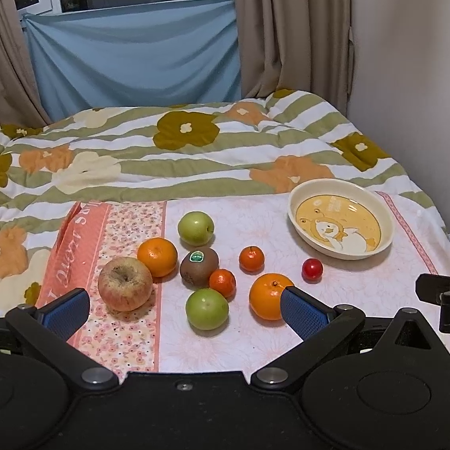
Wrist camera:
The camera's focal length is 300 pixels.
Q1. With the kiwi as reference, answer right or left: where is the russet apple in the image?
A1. left

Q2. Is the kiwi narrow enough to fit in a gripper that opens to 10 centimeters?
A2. yes

